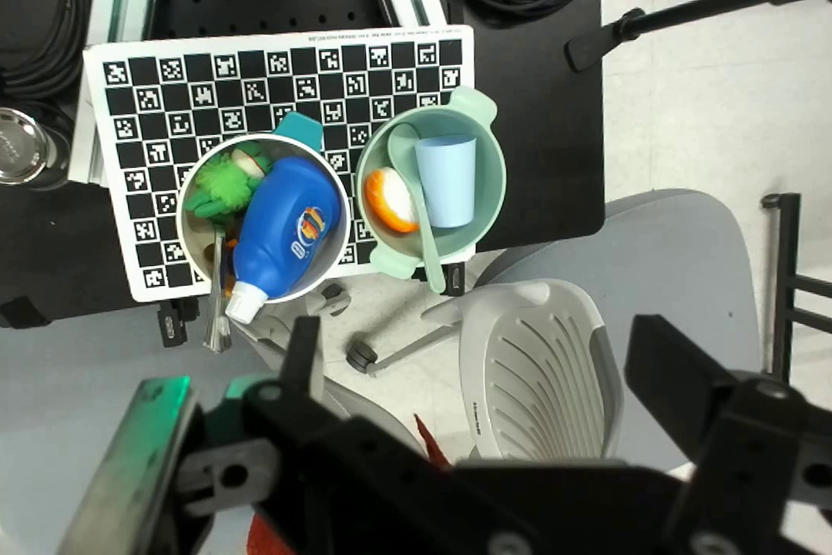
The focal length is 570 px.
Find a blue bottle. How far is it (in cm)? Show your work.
Location: (294, 209)
Edge pixels: (229, 315), (319, 168)
Size in pixels = √((319 - 229)² + (315 - 168)²) = 172 px
True size ≈ 14.2 cm
Distance from the camera = focal length · true size / size in pixels = 570 · 14.2 / 172 = 47.1 cm
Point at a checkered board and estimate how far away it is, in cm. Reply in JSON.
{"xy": [188, 93], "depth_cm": 49.8}
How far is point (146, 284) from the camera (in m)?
0.526
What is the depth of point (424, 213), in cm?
51.7
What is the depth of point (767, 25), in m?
1.598
